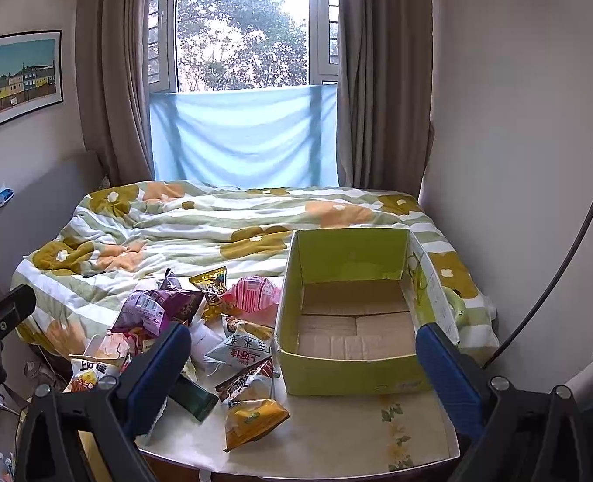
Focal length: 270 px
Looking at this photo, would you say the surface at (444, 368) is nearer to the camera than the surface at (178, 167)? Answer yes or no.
yes

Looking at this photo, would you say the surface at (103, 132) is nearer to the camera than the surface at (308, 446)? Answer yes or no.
no

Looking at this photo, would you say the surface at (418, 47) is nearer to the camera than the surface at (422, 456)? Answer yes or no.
no

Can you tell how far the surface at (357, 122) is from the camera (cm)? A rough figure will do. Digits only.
136

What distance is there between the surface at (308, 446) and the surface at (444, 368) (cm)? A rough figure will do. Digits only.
32

